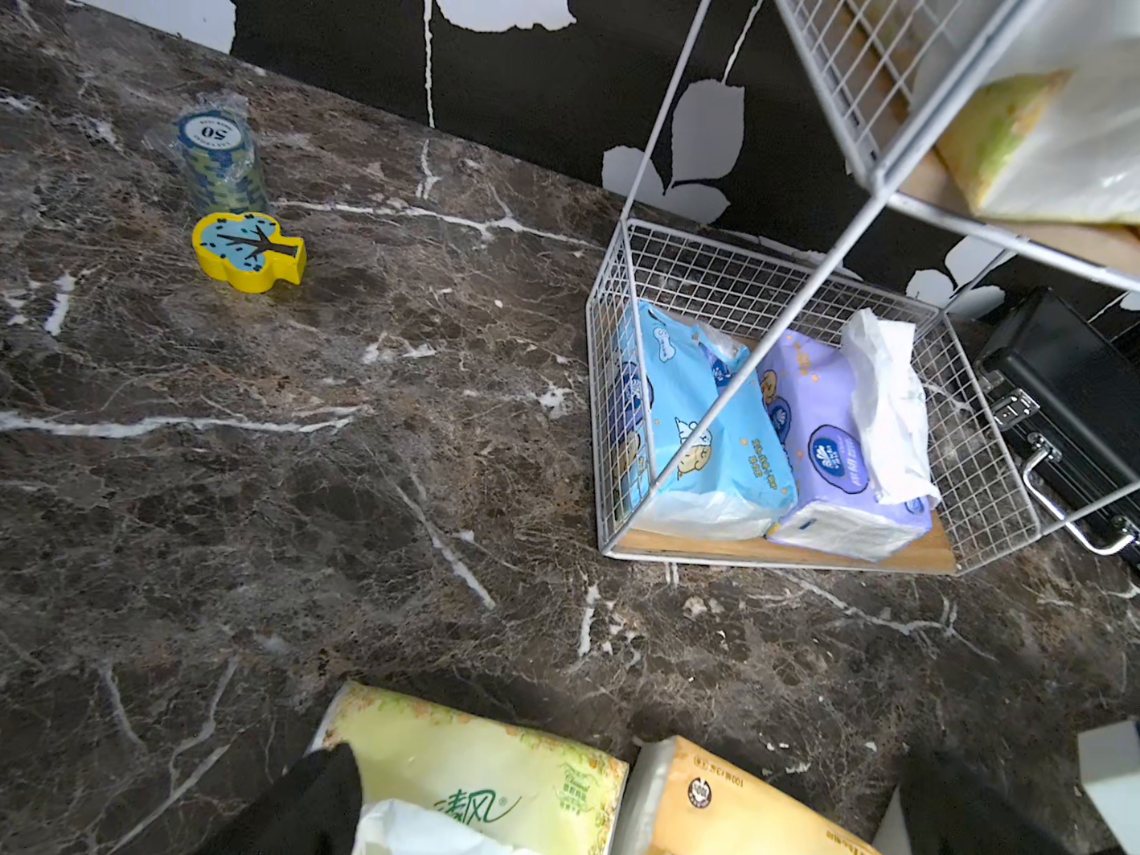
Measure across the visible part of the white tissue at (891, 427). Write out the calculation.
Actual size ≈ 12.4 cm
Edges: (874, 314), (903, 502)
Apparent size = √((903 - 874)² + (502 - 314)²) = 190 px
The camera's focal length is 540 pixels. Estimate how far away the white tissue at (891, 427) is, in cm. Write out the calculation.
Depth = focal length × actual size / apparent size = 540 × 12.4 / 190 = 35.2 cm
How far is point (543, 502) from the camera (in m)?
0.334
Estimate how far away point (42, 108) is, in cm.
33.2
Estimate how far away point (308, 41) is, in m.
0.435
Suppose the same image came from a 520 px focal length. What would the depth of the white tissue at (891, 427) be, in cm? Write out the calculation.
Depth = focal length × actual size / apparent size = 520 × 12.4 / 190 = 33.9 cm
